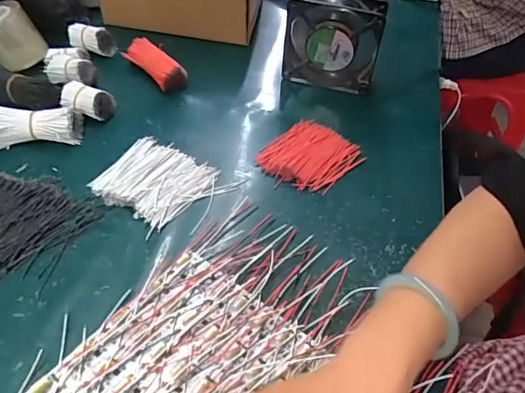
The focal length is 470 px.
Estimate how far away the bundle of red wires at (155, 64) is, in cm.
59.8
